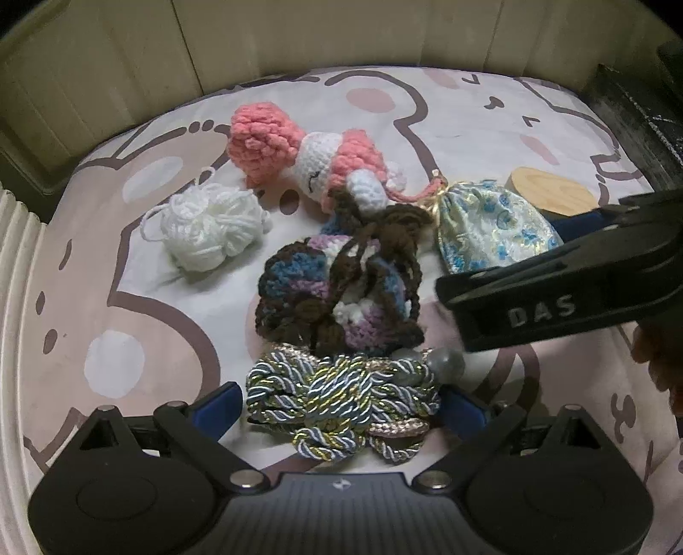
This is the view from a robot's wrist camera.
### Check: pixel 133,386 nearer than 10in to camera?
yep

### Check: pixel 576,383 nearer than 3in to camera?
nope

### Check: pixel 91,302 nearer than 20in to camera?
yep

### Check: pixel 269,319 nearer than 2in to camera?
nope

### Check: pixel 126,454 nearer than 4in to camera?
yep

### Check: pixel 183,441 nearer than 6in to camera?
yep

